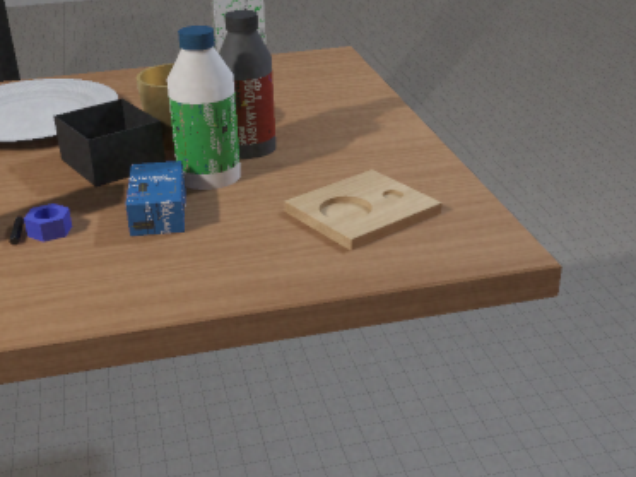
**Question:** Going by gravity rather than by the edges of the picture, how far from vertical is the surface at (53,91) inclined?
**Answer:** 73°

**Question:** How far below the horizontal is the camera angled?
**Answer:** 29°

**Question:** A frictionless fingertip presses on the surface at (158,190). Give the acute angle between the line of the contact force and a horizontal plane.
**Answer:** 90°

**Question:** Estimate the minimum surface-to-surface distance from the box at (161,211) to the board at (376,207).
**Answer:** 3.3 inches

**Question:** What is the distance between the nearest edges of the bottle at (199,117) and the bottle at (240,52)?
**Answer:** 0.7 inches

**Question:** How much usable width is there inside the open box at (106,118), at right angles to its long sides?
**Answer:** 2.7 inches

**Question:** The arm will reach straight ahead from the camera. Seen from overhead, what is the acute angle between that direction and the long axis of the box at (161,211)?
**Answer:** 6°

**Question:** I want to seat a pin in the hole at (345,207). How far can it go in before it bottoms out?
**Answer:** 0.2 inches

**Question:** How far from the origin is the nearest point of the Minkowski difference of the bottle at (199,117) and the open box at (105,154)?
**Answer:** 0.9 inches

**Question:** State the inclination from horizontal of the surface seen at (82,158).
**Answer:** 89°

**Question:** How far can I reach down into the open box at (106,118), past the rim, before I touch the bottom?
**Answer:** 1.7 inches

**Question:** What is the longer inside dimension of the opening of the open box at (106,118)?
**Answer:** 3.0 inches

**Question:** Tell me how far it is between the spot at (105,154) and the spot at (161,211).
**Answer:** 4.8 inches

